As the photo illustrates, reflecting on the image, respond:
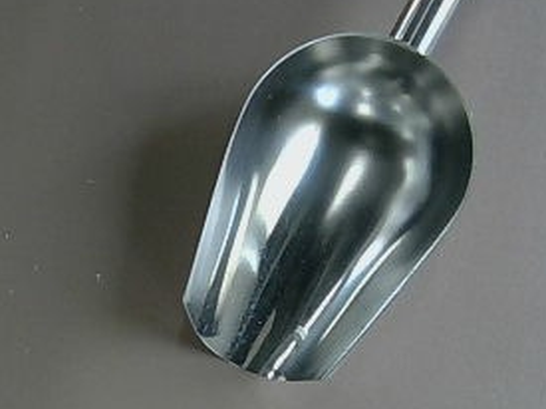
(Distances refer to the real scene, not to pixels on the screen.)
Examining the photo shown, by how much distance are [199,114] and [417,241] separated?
11.1 centimetres

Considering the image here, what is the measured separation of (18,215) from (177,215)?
7.0 centimetres

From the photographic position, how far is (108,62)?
1.349ft

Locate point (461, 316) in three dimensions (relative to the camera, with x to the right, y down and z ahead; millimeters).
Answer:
(83, 50, 410)

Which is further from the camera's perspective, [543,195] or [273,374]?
[543,195]

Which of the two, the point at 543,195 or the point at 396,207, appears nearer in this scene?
the point at 396,207

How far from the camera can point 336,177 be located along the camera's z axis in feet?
1.293

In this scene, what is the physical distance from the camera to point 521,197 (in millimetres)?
421

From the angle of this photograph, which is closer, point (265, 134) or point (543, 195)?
point (265, 134)

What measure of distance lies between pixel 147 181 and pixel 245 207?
5.0 cm

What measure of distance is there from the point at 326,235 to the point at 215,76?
0.089 metres

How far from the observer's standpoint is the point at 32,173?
1.312 feet

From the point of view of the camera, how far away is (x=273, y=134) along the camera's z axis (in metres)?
0.385

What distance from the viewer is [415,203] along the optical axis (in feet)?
1.268

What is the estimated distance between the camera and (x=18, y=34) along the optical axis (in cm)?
40.9

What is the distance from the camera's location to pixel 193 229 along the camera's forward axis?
0.403m

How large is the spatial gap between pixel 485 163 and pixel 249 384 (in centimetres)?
14.4

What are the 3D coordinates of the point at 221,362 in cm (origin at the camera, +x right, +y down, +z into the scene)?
(-2.2, 6.9, 39.5)

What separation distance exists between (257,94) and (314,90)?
2.7 cm

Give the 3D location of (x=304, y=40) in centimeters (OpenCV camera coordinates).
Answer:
(1.4, -7.3, 42.2)

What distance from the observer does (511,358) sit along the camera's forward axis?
40.9cm
